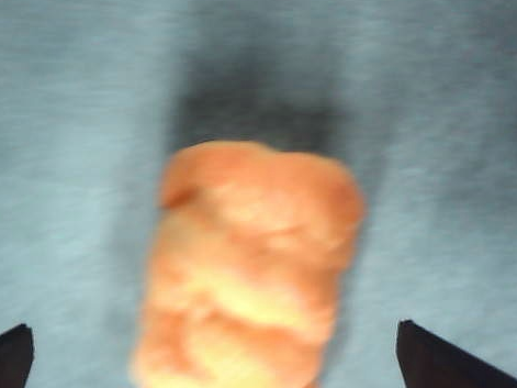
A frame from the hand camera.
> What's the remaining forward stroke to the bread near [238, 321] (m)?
0.006 metres ahead.
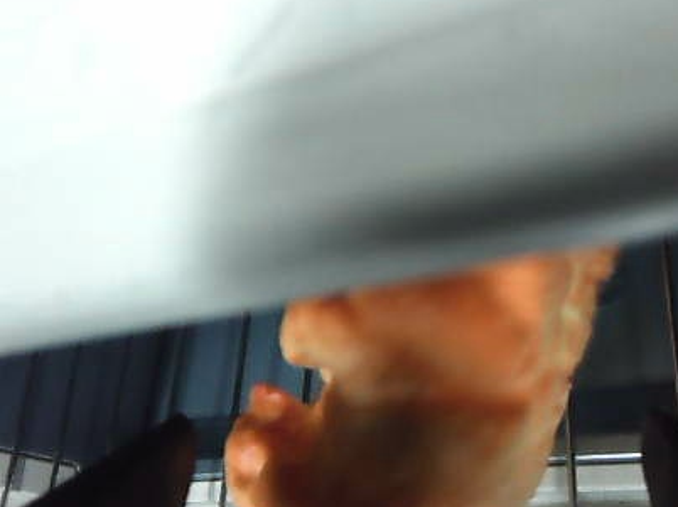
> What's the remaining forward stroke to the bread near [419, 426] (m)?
0.006 metres ahead.
